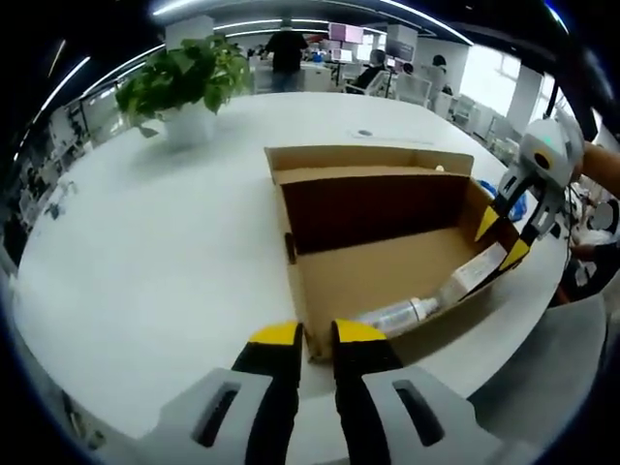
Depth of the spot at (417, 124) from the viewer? 67.2 cm
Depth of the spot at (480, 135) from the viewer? 340.1 cm
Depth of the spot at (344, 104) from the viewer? 73.8 cm
